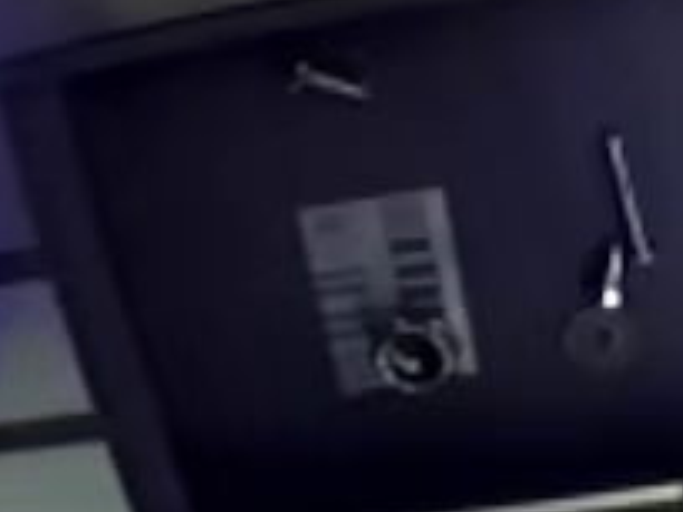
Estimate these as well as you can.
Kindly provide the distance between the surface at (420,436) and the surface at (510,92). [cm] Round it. approx. 9 centimetres
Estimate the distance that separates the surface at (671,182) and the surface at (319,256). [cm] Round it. approx. 9 centimetres
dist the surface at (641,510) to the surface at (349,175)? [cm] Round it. approx. 12 centimetres
